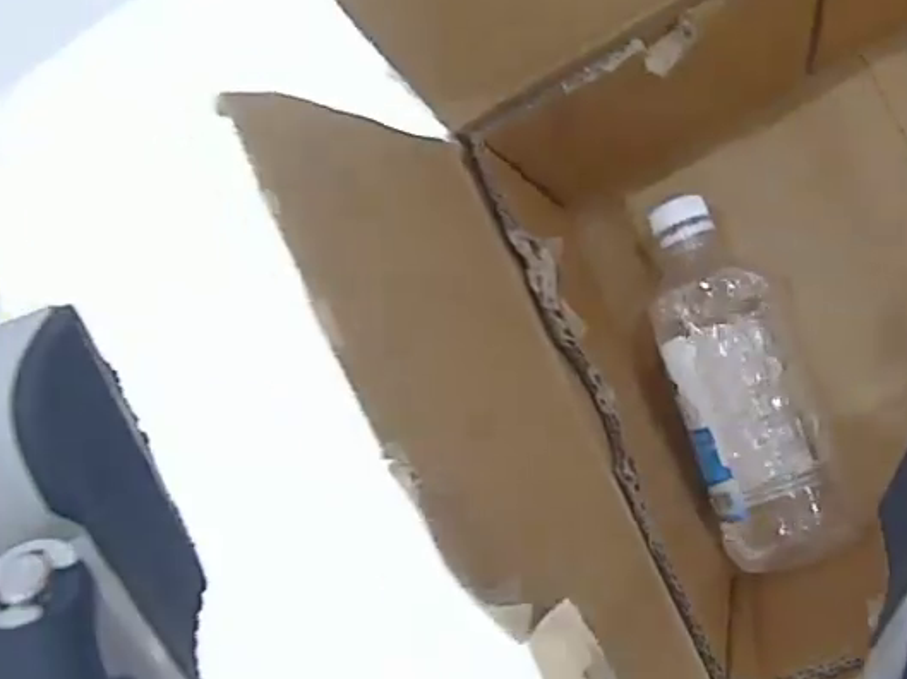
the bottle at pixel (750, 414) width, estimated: 61 mm
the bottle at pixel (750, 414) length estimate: 183 mm
